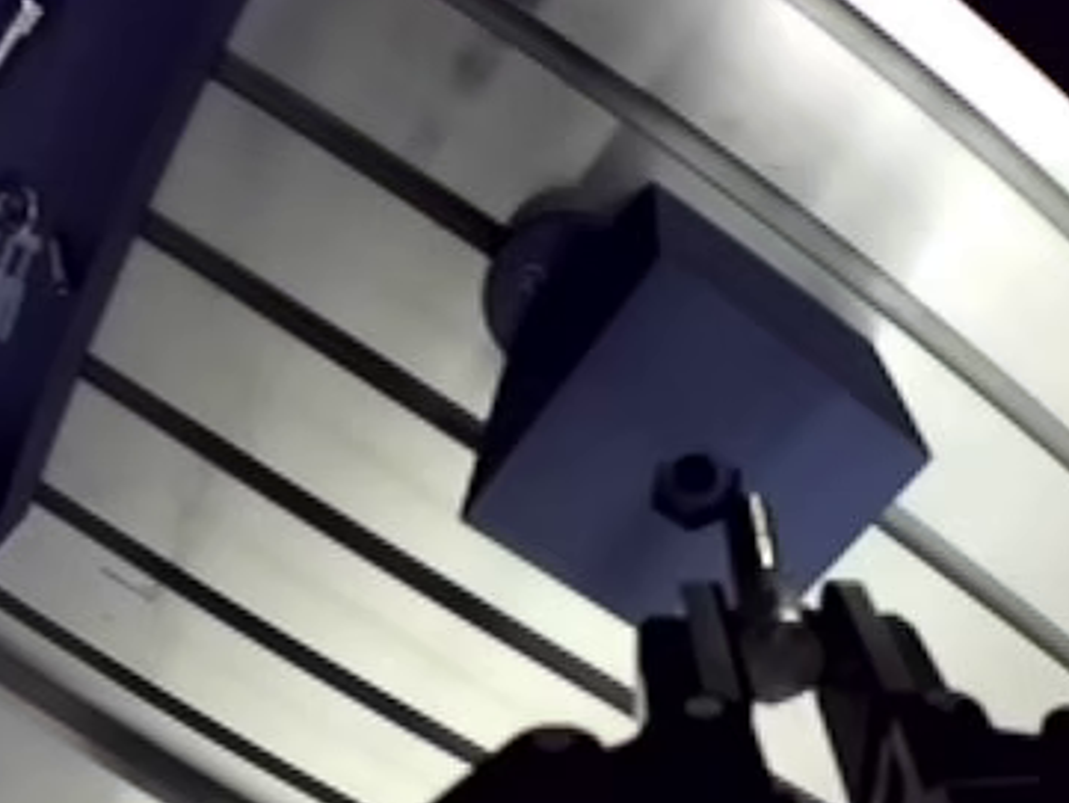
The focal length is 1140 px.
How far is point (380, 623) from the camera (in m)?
0.351
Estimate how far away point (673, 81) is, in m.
0.267
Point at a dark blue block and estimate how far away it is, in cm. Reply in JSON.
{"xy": [679, 354], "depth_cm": 22.9}
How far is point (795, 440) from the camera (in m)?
0.237
